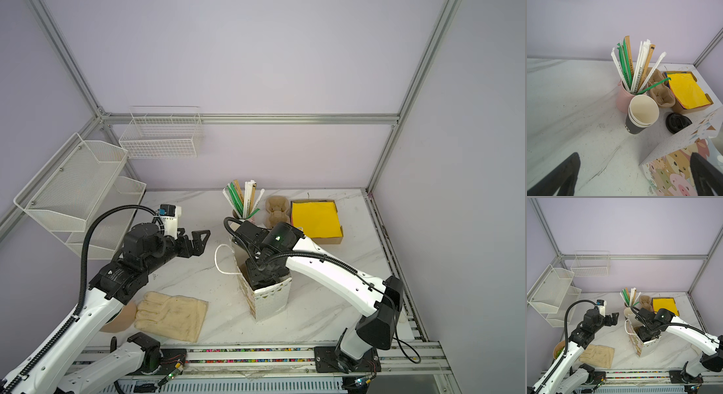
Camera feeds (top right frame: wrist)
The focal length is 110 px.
gripper tip distance to the pink straw holder at x=621, y=100: 11.7 inches
